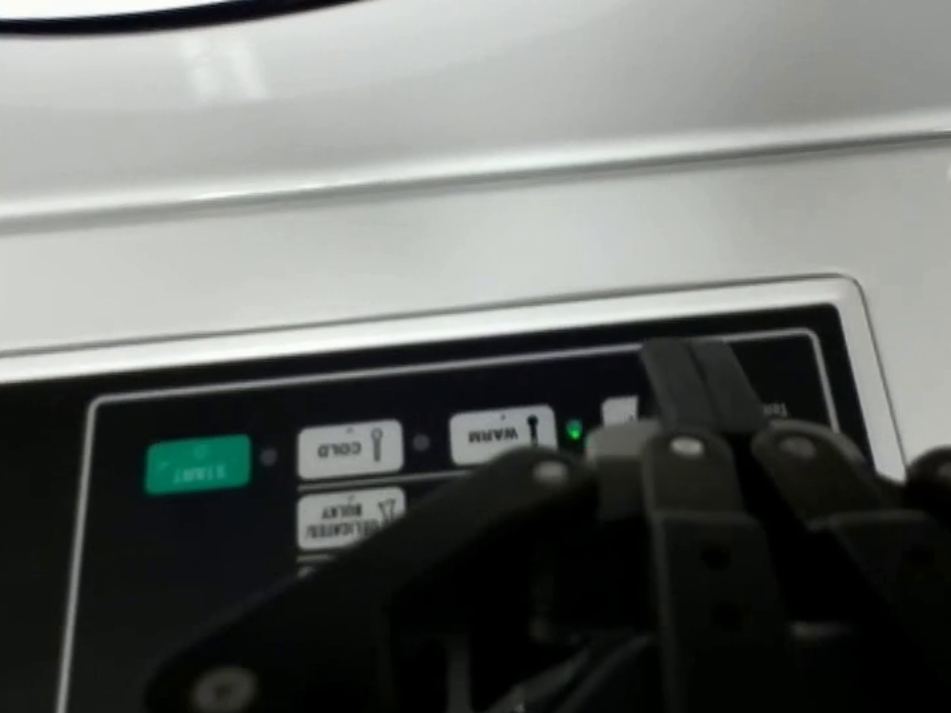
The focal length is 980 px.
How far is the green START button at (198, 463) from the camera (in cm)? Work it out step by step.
Physical size ≈ 2.4 cm
Endpoints: (145, 469), (250, 459)
Apparent size = sqrt((250 - 145)^2 + (469 - 459)^2) = 105 px
Depth = focal length * physical size / apparent size = 980 * 2.4 / 105 = 22.4 cm
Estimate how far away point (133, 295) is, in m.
0.241
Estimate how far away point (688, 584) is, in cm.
9.3
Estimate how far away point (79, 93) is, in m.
0.282
